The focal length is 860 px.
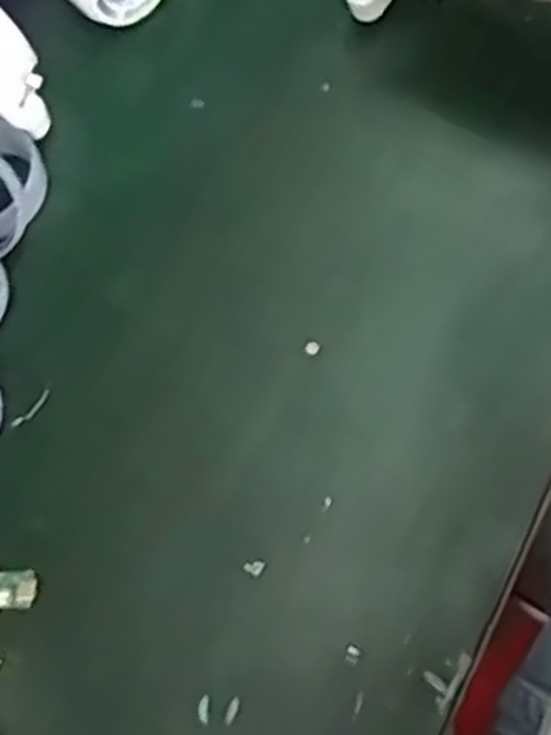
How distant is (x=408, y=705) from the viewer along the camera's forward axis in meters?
0.343

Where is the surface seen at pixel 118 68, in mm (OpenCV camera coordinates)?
(-85, -163, 475)

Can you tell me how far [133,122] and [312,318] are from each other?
153 millimetres

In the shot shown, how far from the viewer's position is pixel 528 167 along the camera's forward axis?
0.422 meters

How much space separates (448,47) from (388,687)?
1.075ft

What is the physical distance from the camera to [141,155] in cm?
46.0

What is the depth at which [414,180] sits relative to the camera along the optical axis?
42.4 cm

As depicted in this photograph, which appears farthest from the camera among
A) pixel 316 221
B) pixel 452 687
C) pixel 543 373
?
pixel 316 221

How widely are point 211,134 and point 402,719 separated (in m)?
0.296

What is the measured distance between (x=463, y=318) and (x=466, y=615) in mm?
131

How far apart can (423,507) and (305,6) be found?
0.925 feet

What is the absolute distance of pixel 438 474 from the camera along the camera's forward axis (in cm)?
36.9

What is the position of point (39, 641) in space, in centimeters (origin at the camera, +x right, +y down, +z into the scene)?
(-9.8, 11.5, 37.5)

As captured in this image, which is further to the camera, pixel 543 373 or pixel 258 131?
pixel 258 131

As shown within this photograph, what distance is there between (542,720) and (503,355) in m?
0.182

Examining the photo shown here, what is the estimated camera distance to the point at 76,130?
468 mm

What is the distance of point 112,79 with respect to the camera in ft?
1.551

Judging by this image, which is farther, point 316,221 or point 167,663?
point 316,221

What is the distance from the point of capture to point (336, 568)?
1.197ft

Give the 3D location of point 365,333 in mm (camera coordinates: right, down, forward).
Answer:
(42, -16, 399)

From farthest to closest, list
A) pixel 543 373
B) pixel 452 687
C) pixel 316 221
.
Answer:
pixel 316 221 → pixel 543 373 → pixel 452 687

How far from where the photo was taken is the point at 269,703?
13.97 inches

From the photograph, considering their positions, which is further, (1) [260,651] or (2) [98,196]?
(2) [98,196]
